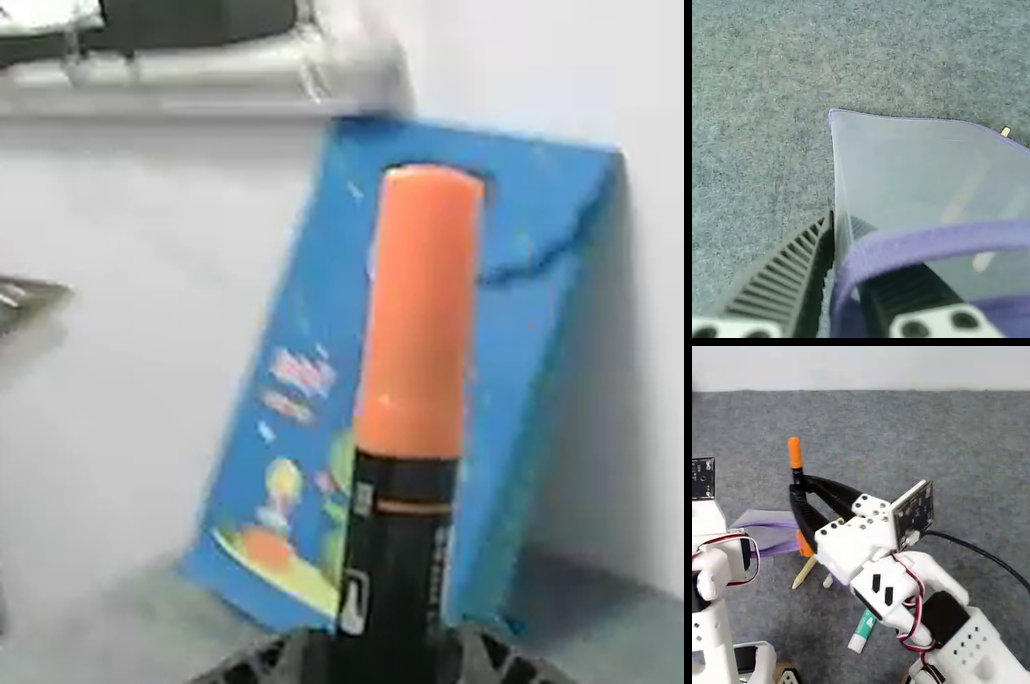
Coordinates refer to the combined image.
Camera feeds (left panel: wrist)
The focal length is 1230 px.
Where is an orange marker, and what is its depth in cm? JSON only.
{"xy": [411, 338], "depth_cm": 12.5}
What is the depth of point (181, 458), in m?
0.92
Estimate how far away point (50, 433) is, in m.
1.07
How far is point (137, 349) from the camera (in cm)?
91.7
